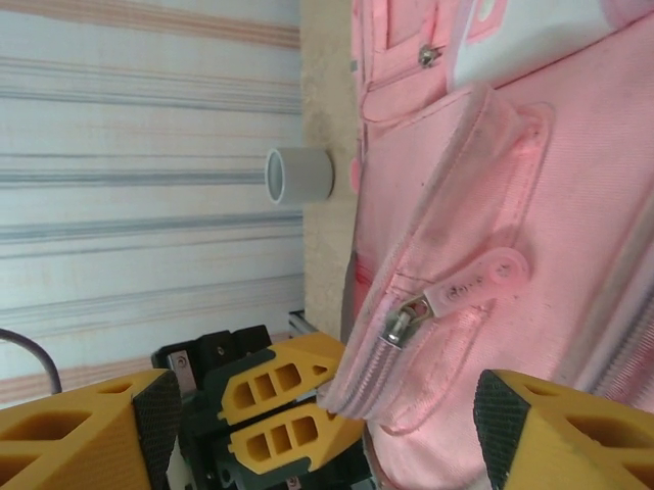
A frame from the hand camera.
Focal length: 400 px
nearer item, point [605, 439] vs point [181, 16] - point [605, 439]
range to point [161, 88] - 0.590 meters
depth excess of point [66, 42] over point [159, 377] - 0.444 meters
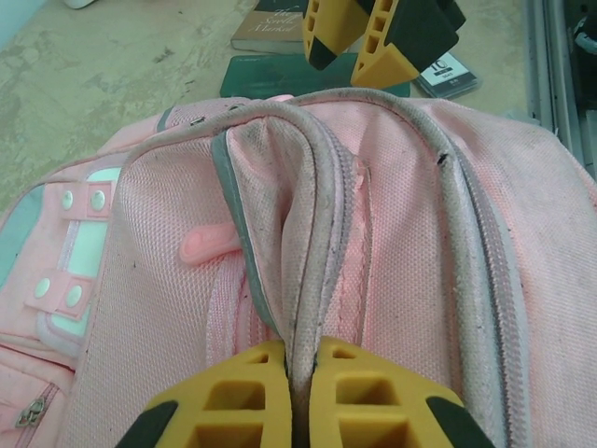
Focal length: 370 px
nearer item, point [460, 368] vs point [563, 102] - point [460, 368]
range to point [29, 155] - 0.407 meters
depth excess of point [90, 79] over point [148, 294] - 0.316 meters
